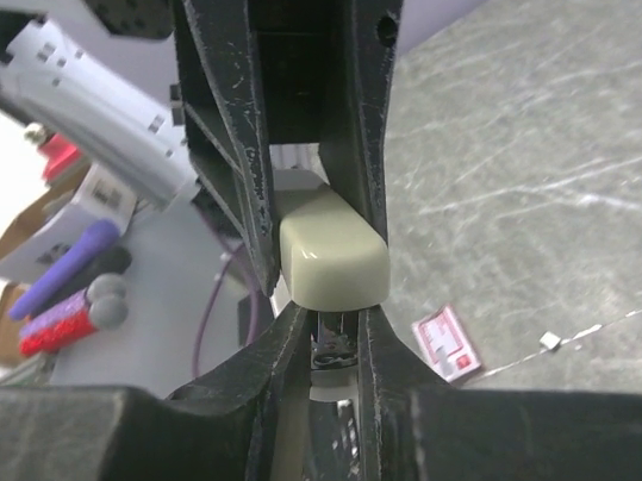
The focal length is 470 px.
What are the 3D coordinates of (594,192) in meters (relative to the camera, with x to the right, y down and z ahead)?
(0.243, -0.043, 0.398)

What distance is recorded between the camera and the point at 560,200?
0.41 metres

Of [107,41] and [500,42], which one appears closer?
[500,42]

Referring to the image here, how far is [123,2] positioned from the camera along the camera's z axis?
0.861 ft

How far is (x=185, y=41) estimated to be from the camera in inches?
6.39

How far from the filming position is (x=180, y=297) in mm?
661

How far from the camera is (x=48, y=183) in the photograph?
123.0 centimetres

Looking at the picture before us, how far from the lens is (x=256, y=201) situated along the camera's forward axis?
14.4 cm

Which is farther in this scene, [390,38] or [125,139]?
[125,139]

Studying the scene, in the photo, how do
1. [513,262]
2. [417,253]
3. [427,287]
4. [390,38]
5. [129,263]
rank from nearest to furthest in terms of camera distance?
[390,38] < [513,262] < [427,287] < [417,253] < [129,263]

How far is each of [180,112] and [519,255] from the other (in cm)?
32.3

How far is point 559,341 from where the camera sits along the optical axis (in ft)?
1.12

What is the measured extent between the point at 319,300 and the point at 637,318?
30.6cm

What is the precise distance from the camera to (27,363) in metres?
0.79

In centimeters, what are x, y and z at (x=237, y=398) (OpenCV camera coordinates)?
(-1.3, 2.4, 7.2)

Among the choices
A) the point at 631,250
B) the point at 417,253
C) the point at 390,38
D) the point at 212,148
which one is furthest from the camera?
the point at 417,253

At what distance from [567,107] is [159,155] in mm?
415

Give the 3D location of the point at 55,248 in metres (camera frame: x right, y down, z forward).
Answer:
(-0.463, 0.014, 0.845)

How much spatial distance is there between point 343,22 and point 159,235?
0.70 metres

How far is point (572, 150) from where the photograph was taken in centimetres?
43.5

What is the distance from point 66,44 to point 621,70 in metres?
0.53

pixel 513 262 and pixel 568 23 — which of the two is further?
pixel 568 23

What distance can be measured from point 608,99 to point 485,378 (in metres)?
0.30
